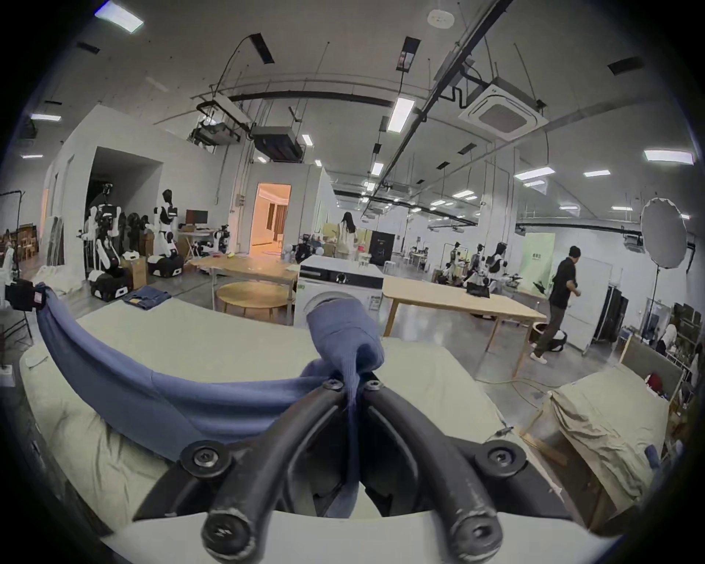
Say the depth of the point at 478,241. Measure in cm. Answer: Looks like 576.0 centimetres.
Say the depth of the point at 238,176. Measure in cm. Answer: Looks like 506.1 centimetres.
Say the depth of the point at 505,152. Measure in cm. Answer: Looks like 469.7 centimetres.
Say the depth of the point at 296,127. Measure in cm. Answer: Looks like 638.1 centimetres.
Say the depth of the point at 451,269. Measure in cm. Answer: Looks like 603.7 centimetres.
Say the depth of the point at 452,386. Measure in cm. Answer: Looks like 72.4 centimetres.
